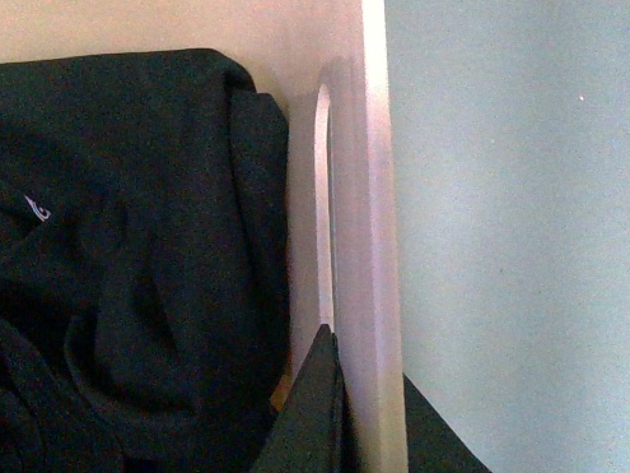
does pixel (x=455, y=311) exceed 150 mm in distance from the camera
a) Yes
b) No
a)
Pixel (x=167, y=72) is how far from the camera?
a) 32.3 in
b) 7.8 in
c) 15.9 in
b)
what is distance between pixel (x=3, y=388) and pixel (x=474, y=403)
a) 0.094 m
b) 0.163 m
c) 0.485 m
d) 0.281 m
d)
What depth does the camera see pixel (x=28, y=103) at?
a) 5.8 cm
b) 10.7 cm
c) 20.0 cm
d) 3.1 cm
c)
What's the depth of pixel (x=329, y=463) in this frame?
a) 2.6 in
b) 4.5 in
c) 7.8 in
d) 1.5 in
a)
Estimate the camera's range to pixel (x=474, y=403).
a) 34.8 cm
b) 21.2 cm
a)
